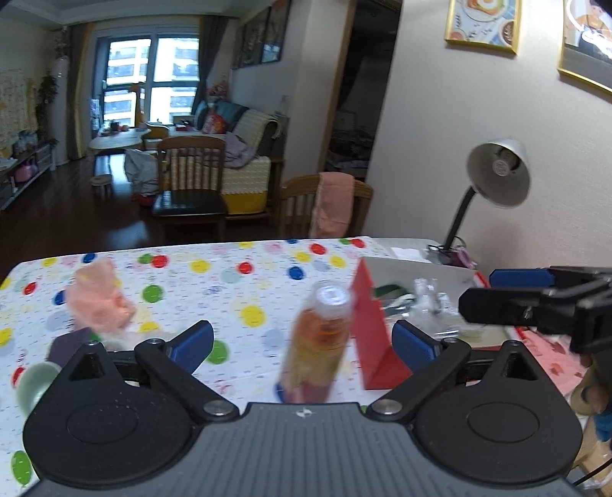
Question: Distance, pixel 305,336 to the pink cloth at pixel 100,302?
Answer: Looks like 33 centimetres.

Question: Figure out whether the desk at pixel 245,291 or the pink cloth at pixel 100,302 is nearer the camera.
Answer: Should be the pink cloth.

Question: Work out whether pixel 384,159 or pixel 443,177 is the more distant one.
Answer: Pixel 384,159, I'd say.

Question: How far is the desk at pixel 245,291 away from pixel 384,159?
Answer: That's roughly 90 centimetres.

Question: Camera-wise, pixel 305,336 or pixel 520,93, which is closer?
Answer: Pixel 305,336 is the nearer one.

